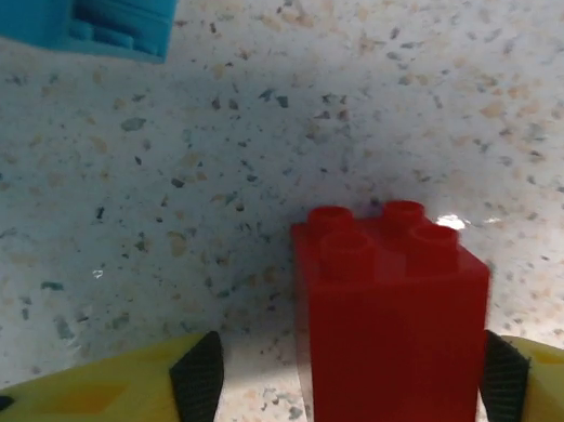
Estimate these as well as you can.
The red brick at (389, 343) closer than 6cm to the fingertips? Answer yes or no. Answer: Yes
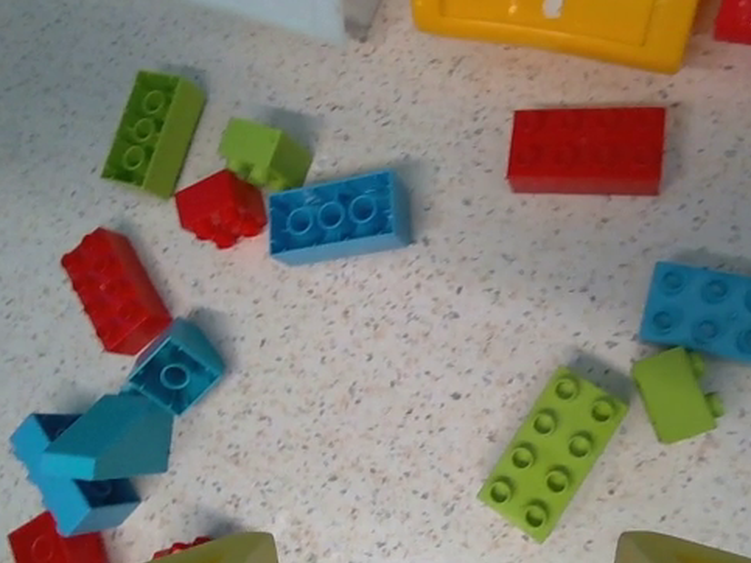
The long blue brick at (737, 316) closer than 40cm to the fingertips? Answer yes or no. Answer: Yes
